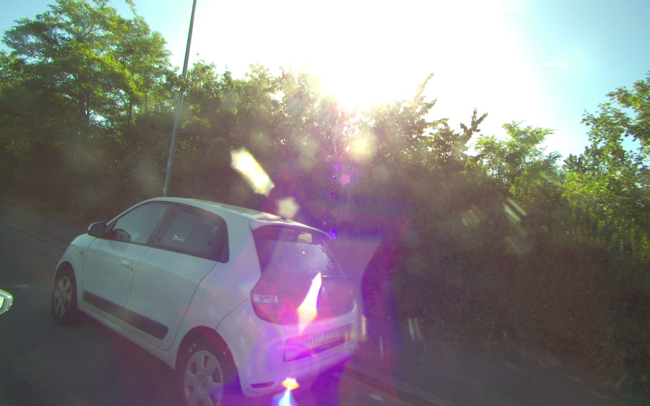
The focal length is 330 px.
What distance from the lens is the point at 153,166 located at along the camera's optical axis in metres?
11.6

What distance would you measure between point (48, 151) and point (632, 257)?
21253mm

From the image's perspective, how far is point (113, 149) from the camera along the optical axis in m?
13.7

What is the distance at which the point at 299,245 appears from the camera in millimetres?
3024

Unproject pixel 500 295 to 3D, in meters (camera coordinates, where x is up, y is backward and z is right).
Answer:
(-1.15, -4.77, 2.49)

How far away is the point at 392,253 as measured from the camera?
5800 millimetres

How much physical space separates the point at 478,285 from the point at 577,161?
61.2 metres

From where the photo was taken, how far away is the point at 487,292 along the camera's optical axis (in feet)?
15.9

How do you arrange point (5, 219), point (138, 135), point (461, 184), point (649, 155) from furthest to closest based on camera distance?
point (138, 135), point (5, 219), point (461, 184), point (649, 155)

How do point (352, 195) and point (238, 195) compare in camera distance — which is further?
point (238, 195)

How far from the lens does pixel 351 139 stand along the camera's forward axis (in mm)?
11881

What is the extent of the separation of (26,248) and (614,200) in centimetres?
1207

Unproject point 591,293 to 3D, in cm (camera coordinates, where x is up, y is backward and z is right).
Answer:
(-99, -423, 335)

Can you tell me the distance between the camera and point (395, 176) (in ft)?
23.5

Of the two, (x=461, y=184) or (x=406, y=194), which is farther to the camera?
(x=406, y=194)

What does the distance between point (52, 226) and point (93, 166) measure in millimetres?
4901

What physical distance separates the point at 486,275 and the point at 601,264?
4.47 feet

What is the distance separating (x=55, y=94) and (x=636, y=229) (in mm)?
19595

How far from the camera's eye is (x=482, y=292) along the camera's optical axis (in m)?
4.81

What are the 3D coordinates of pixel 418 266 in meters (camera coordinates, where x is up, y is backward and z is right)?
(-0.83, -5.36, 1.49)

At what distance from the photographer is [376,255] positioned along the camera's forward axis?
19.4 ft

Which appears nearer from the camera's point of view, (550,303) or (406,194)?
(550,303)

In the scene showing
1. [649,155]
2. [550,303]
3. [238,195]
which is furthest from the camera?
[238,195]
